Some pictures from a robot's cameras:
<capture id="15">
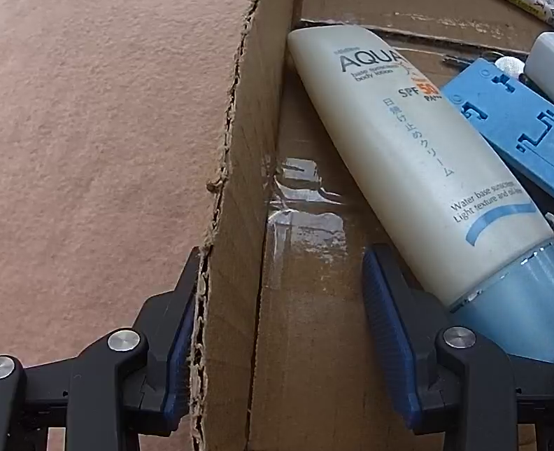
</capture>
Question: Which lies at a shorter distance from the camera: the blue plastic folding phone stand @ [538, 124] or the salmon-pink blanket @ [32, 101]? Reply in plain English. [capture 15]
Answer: The blue plastic folding phone stand, I think.

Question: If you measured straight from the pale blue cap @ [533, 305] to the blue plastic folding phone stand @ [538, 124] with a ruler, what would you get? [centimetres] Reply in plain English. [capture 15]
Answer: I'd say 7.9 cm.

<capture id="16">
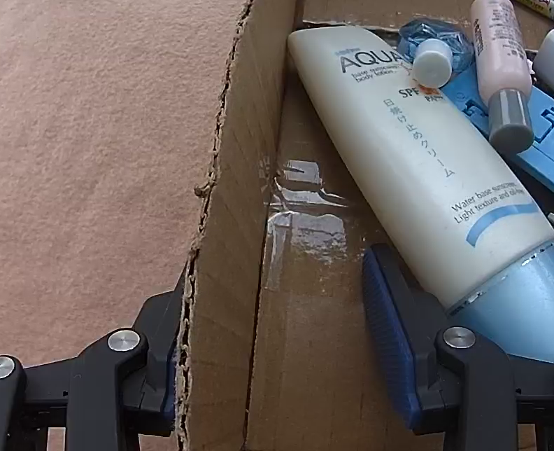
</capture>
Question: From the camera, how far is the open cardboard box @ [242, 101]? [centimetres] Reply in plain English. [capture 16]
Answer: Around 9.7 cm.

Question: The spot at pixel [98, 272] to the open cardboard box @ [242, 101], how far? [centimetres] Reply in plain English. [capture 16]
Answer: It comes to 8.2 cm.

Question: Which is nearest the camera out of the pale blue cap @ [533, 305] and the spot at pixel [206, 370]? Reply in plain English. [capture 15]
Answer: the spot at pixel [206, 370]

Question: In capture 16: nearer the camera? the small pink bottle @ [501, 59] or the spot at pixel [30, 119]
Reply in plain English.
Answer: The small pink bottle @ [501, 59] sits closer.

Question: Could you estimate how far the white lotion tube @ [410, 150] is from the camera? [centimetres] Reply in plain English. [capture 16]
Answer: Looks like 11.3 cm.

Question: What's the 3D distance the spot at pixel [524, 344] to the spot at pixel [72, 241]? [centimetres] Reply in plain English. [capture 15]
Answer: The distance is about 14.1 cm.

